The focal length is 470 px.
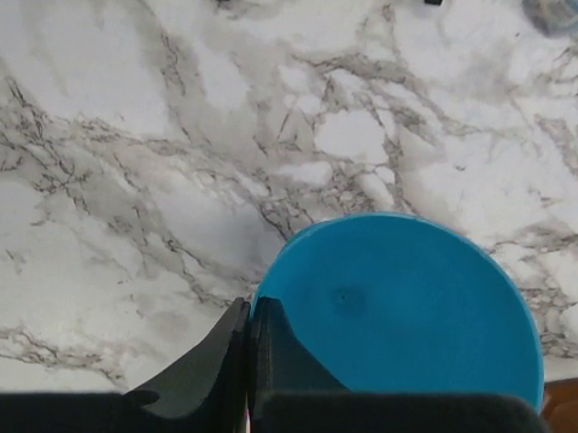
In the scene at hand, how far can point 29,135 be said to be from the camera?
30.9 centimetres

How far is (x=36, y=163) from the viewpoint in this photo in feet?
1.017

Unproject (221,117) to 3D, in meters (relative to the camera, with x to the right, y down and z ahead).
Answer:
(-0.048, -0.069, 0.336)

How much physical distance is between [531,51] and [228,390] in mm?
406

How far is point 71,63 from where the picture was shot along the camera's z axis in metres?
0.313

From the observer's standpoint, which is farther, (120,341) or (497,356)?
(120,341)

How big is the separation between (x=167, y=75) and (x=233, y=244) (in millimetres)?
125

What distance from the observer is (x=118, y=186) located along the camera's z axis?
32.2 centimetres

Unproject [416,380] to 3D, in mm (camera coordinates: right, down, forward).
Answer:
(42, 54, 153)

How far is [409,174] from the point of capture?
0.369 metres

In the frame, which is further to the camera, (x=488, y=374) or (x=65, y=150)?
(x=65, y=150)

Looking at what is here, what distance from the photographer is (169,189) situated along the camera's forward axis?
0.329 metres

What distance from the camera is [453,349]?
0.469 ft

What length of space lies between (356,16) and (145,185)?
0.195 m

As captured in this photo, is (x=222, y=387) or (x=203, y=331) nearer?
(x=222, y=387)

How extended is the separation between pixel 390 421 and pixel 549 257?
42.7 cm

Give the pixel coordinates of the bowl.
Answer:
[407,304]

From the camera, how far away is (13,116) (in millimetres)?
306
